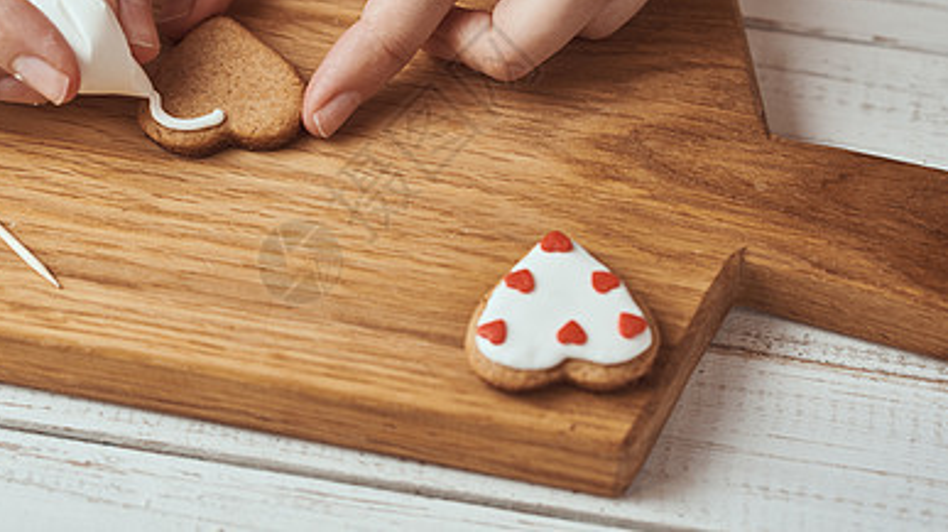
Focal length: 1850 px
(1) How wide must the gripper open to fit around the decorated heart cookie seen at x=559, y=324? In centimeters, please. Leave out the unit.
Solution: 5.0
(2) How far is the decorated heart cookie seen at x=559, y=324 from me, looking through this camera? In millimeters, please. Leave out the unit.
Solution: 502
